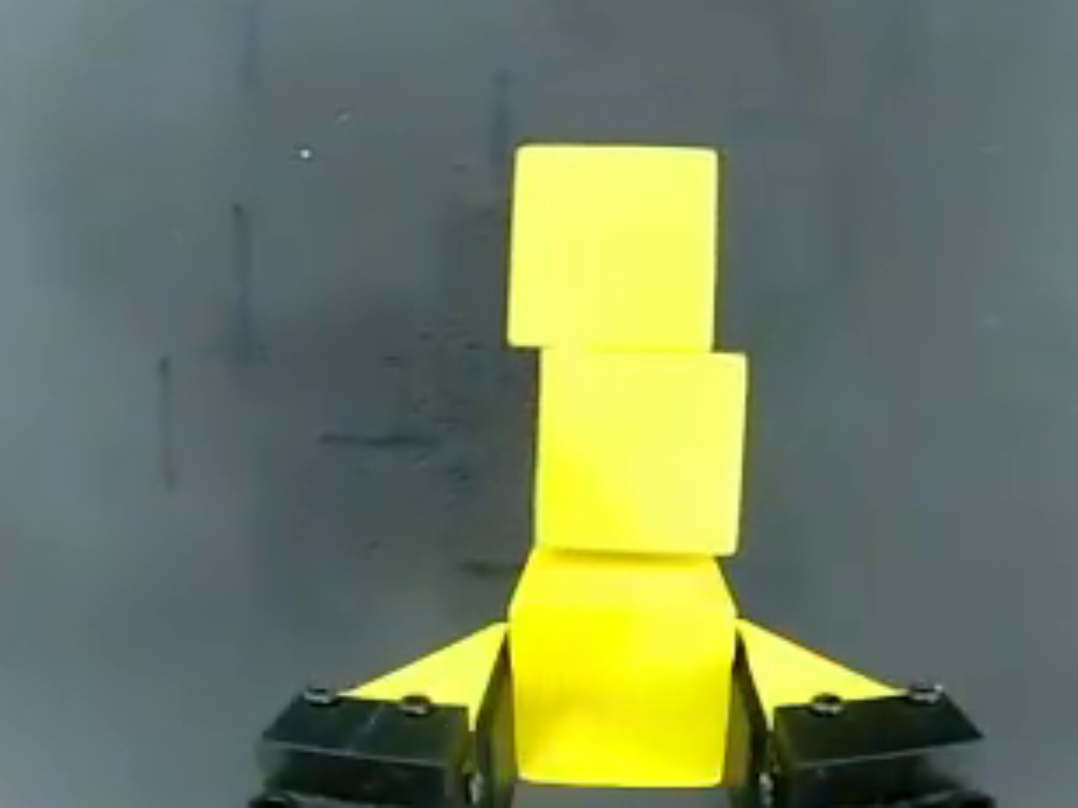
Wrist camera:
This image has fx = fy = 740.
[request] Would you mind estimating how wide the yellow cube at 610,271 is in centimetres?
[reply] 3.0 centimeters
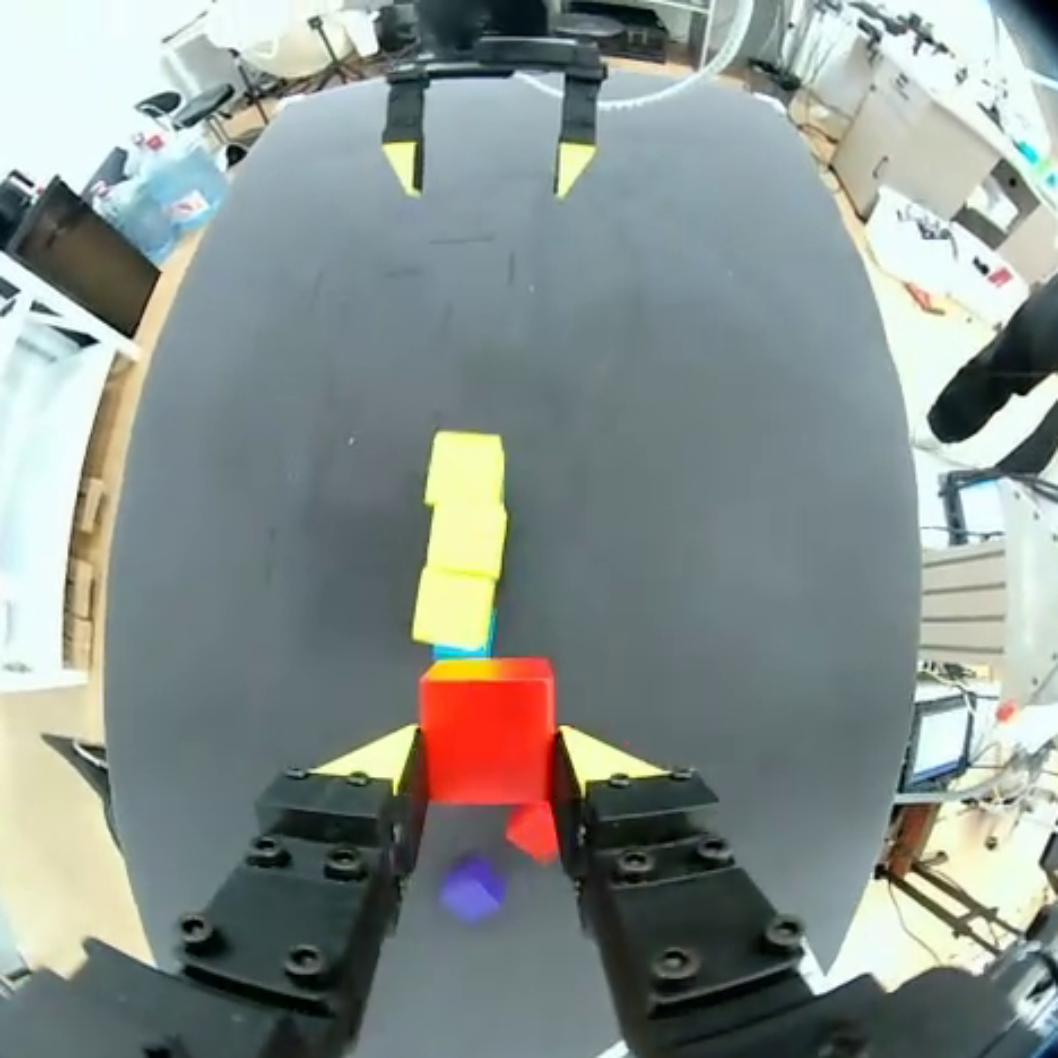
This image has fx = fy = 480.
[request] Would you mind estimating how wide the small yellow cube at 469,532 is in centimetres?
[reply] 3.3 centimeters
